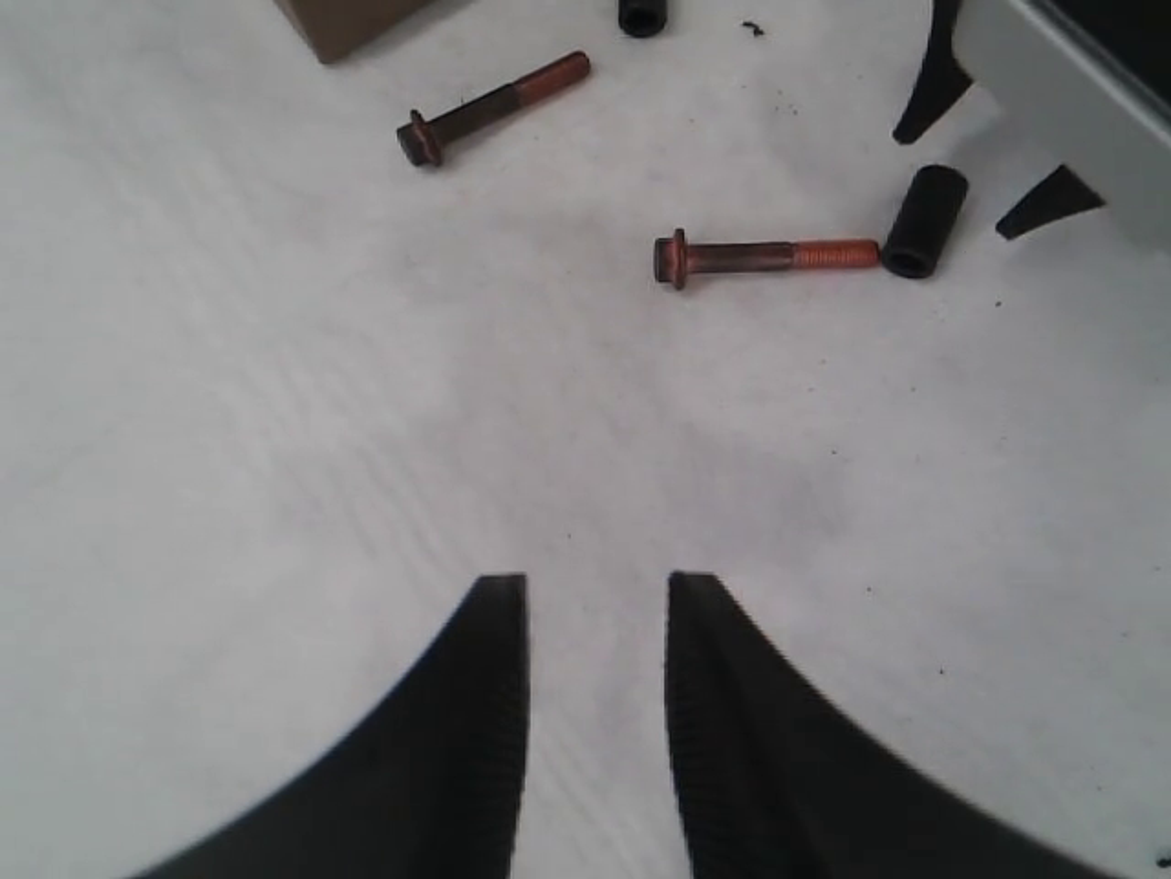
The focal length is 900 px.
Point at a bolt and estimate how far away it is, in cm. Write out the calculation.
Pixel: (425, 138)
Opposite edges: (403, 146), (575, 83)
Apparent size = √((575 - 403)² + (146 - 83)²) = 183 px
Physical size ≈ 6.6 cm
Depth = focal length · physical size / apparent size = 900 · 6.6 / 183 = 32.5 cm
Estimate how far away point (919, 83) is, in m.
0.27
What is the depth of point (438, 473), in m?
0.29
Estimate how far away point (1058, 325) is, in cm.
29.1
